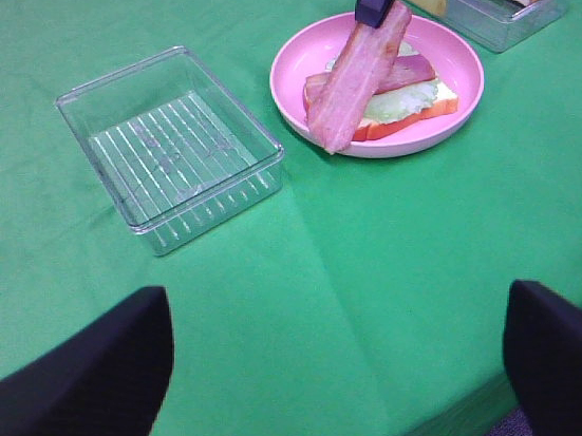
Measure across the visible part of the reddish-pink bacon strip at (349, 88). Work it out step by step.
True span ≈ 13.4 cm
Edges: (319, 143), (399, 1)
Span in the image = √((399 − 319)² + (143 − 1)²) = 163 px
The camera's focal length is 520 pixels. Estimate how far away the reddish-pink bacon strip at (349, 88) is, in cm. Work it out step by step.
Distance = focal length × true span / span in the image = 520 × 13.4 / 163 = 42.7 cm
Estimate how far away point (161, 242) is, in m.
0.411
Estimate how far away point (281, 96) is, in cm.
51.2
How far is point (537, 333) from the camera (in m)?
0.104
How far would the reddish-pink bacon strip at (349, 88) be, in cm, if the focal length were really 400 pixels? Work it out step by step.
Distance = focal length × true span / span in the image = 400 × 13.4 / 163 = 32.9 cm
